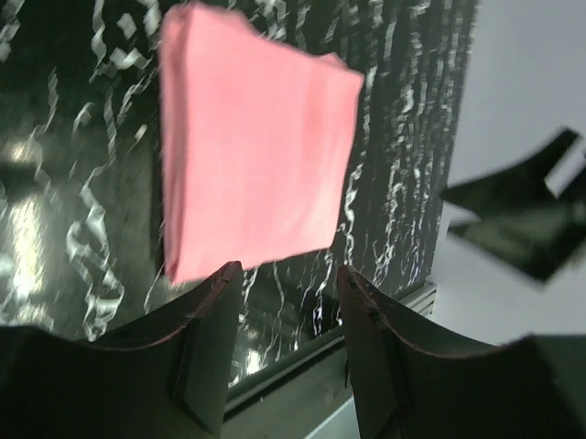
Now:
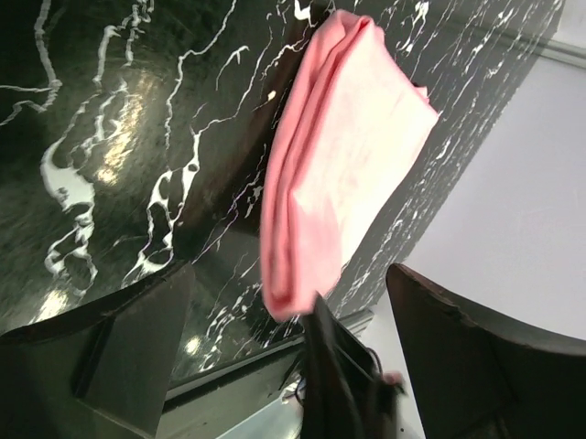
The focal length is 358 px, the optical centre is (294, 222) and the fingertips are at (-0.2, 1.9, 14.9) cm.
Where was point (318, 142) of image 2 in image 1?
[193, 150]
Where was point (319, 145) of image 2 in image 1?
[194, 155]
